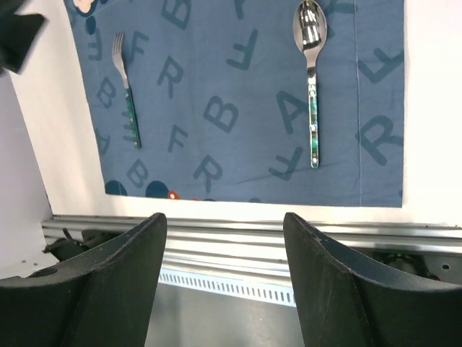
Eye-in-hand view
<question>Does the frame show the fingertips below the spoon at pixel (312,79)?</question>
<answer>Yes.</answer>
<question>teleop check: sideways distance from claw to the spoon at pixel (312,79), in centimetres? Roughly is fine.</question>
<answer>For the spoon at pixel (312,79): 11 centimetres right.</answer>
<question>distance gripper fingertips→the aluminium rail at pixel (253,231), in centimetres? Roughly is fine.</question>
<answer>Something like 35 centimetres.</answer>
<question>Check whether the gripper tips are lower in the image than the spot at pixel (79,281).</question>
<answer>No.</answer>
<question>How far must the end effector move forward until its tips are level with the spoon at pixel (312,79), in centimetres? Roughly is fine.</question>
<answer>Around 26 centimetres forward.</answer>
